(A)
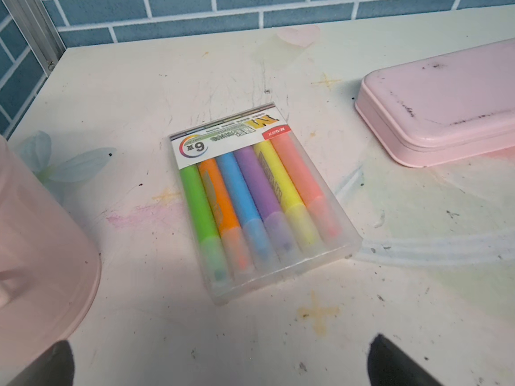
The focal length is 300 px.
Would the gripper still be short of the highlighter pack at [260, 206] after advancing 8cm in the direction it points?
Yes.

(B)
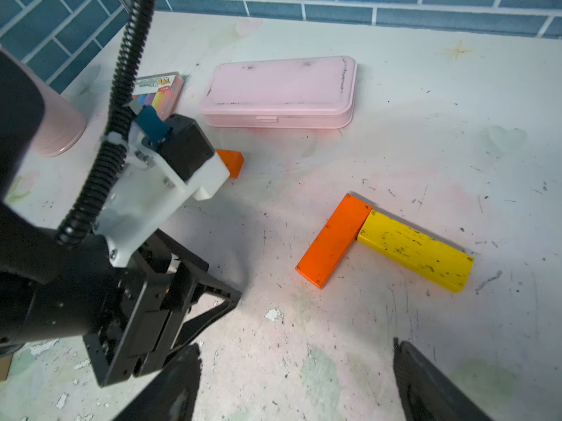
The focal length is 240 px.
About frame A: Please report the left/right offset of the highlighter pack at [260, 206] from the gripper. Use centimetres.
right 2.8

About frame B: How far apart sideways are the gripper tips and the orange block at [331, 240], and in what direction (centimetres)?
right 3.7

